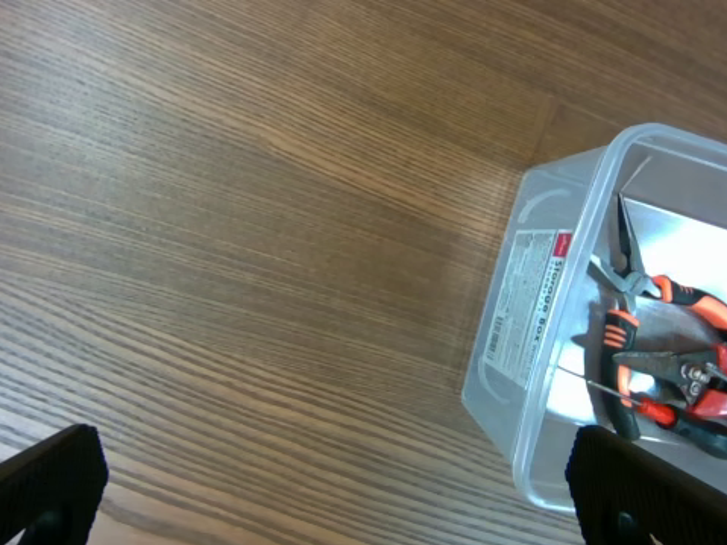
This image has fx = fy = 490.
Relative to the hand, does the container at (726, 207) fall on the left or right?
Right.

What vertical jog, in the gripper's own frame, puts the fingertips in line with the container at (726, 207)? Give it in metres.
0.034 m down.

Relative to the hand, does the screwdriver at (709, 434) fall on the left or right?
Right.

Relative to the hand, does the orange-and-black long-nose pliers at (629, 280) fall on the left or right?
Right.

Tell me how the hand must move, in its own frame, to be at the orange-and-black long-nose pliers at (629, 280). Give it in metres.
0.187 m to the right, 0.070 m down, 0.213 m forward.

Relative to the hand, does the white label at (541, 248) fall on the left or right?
Right.

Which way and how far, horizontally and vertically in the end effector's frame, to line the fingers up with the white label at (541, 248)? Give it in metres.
0.105 m to the right, 0.029 m down.

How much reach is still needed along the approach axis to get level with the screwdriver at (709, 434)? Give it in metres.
About 0.181 m.

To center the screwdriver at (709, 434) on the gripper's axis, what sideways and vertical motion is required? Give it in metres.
0.252 m to the right, 0.172 m down.

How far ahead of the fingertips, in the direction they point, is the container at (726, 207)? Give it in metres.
About 0.253 m.

